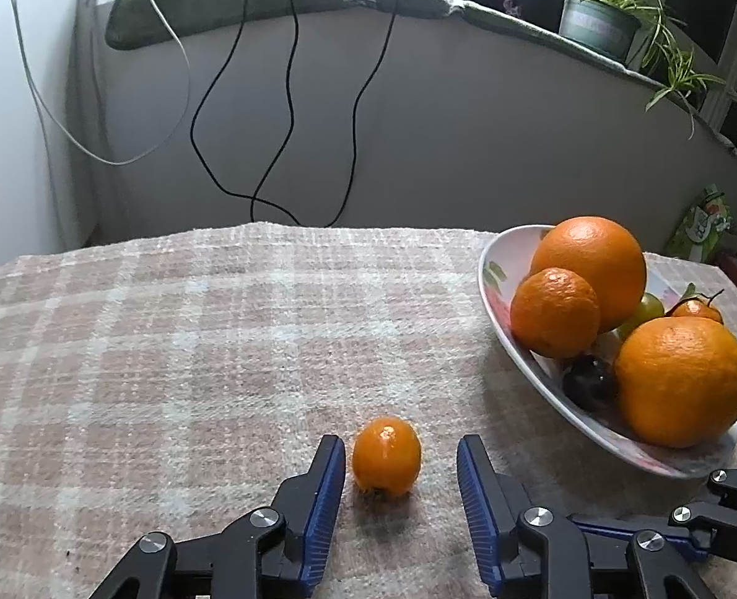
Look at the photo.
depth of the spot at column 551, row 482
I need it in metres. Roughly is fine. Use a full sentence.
Relative to the camera, the spot at column 551, row 482 sits at a depth of 0.13 metres.
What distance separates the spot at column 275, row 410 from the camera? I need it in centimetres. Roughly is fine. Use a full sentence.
The distance between the lens and the spot at column 275, row 410 is 15 centimetres.
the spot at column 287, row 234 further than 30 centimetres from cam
no
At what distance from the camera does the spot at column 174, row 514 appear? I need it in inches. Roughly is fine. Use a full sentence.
The distance between the lens and the spot at column 174, row 514 is 4 inches.
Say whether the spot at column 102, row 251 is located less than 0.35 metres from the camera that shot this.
yes
